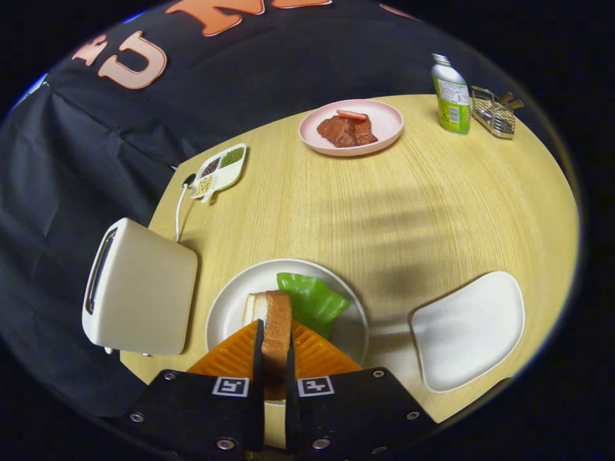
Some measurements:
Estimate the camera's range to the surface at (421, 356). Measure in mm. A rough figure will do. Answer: I'd say 153 millimeters.
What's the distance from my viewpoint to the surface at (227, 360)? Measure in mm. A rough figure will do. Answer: That's 80 millimeters.
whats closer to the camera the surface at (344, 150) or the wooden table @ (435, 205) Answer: That would be the wooden table @ (435, 205).
